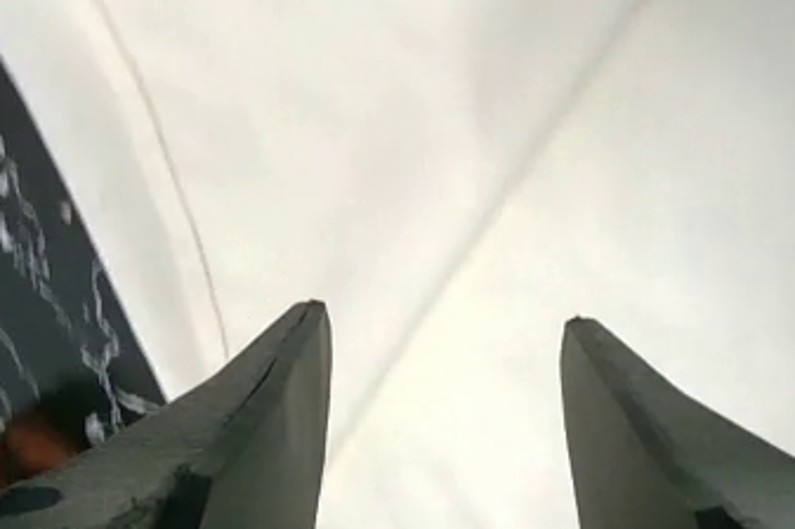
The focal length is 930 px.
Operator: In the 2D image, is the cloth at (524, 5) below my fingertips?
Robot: No.
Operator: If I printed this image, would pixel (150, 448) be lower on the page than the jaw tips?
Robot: Yes.
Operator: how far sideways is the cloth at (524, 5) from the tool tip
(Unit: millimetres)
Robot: 20mm to the right or so.
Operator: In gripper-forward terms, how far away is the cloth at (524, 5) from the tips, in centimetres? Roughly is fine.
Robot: It's 10cm.
